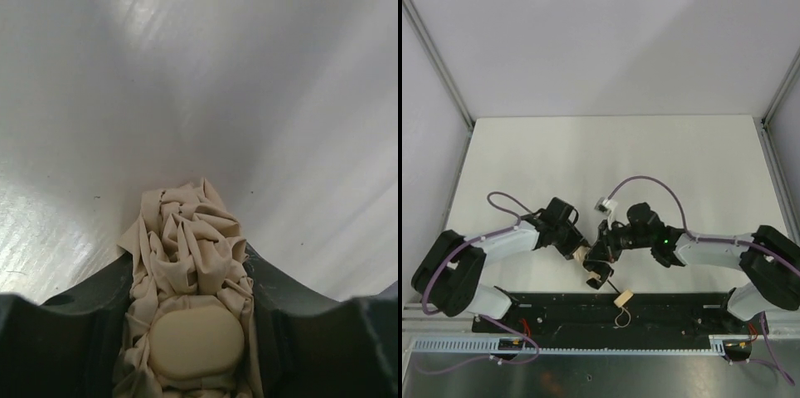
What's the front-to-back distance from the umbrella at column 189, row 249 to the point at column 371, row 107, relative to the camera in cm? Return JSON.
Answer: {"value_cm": 5.8}
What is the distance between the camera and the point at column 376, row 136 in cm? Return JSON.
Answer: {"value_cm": 17.8}
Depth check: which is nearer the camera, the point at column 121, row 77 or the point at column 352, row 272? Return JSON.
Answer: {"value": "point at column 121, row 77"}
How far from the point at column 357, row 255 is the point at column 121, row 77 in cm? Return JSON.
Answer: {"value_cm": 32.6}
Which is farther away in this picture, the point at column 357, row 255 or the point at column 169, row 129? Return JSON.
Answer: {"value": "point at column 357, row 255"}
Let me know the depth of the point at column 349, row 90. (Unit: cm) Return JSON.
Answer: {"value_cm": 13.9}
